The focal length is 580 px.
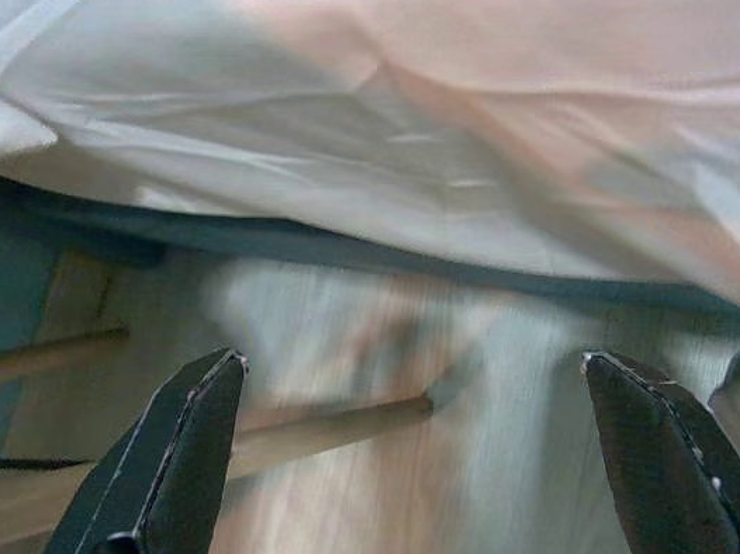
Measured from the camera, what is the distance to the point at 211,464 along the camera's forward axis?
88 mm

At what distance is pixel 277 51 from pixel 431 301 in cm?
35.3

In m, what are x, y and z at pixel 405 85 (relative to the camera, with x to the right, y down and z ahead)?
(0.011, -0.058, 0.175)

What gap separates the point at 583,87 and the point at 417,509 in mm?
391

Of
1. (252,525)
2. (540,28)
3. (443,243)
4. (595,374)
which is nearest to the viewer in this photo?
(595,374)

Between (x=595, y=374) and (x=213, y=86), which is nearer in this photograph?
(x=595, y=374)

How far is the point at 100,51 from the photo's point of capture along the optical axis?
0.694 ft

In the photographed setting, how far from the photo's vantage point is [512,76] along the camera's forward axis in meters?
0.155

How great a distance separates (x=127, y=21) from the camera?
0.196m

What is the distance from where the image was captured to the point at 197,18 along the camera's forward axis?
18.4 cm

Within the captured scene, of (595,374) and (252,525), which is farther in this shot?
(252,525)

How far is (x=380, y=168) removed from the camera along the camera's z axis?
9.39 inches

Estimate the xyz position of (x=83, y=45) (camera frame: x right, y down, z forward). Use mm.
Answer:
(-104, -84, 212)

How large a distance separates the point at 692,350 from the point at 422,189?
0.931 ft

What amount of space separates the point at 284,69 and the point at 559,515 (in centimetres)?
37.3

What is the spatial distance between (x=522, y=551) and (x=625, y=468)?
0.374m

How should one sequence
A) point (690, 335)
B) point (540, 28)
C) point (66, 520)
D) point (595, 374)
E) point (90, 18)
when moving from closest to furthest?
point (66, 520)
point (595, 374)
point (540, 28)
point (90, 18)
point (690, 335)

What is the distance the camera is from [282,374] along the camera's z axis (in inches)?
22.10

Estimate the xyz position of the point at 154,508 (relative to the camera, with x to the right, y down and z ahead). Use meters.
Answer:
(-0.027, 0.028, 0.070)

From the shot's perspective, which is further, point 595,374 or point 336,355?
point 336,355

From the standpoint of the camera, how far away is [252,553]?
523 millimetres

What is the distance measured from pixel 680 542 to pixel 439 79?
5.19 inches

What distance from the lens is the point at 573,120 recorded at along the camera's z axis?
0.531ft
